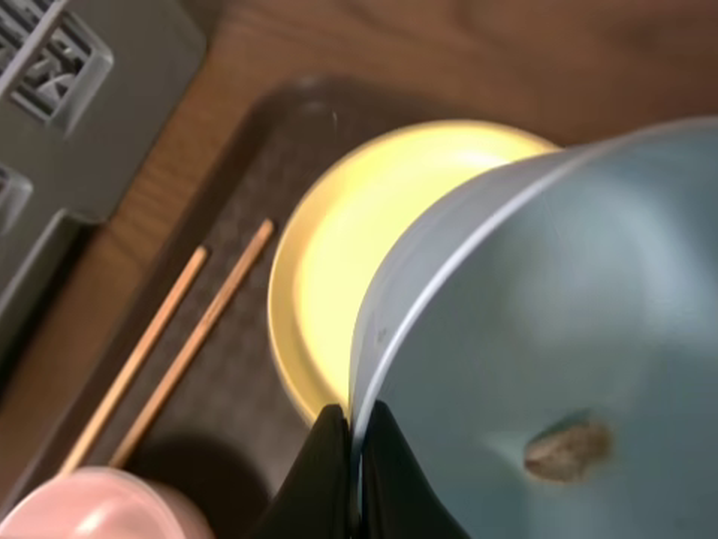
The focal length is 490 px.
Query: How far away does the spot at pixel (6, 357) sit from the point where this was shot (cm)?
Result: 30.3 centimeters or so.
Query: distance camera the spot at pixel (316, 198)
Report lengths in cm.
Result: Depth: 27.8 centimeters.
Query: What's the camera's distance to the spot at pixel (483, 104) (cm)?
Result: That's 29.7 centimeters.
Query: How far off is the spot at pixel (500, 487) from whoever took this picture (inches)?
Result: I'd say 5.6 inches.
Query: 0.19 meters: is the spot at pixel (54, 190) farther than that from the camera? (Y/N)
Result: Y
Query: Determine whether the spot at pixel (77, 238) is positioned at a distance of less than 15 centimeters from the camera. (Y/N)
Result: N
